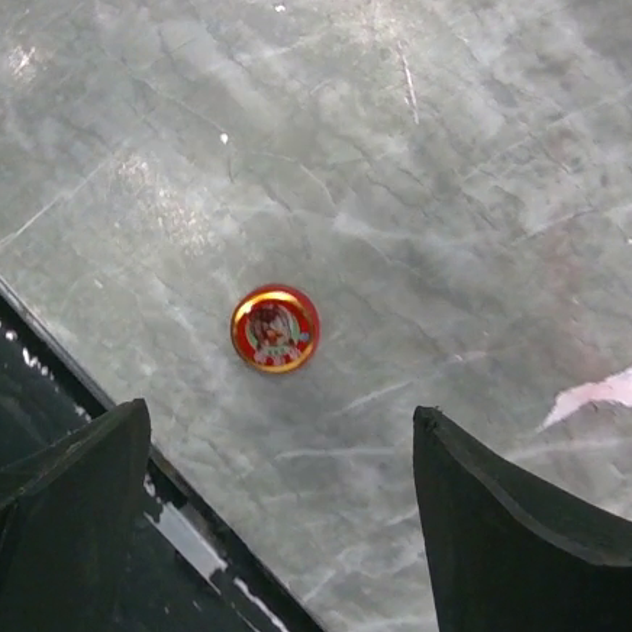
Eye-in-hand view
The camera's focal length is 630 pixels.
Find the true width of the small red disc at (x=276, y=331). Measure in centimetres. ~2.6 cm.
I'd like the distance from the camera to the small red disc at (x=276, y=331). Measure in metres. ~0.185 m.
